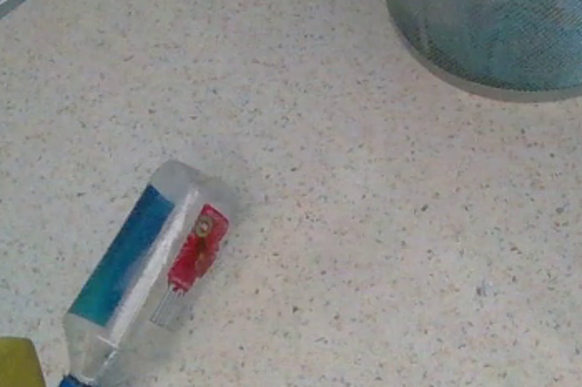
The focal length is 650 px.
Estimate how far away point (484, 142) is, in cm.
44.3
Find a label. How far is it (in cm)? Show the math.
Position in the image: (198, 254)
Endpoints: (176, 292), (220, 213)
Span in pixels = √((220 - 176)² + (292 - 213)²) = 90 px
True span ≈ 5.3 cm
Distance from the camera = focal length × true span / span in pixels = 650 × 5.3 / 90 = 38.3 cm
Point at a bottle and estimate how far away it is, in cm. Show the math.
Position in the image: (165, 246)
Endpoints: (92, 274), (170, 323)
Span in pixels = √((170 - 92)² + (323 - 274)²) = 92 px
True span ≈ 5.4 cm
Distance from the camera = focal length × true span / span in pixels = 650 × 5.4 / 92 = 38.2 cm
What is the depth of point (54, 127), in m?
0.501
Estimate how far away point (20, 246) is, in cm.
45.5
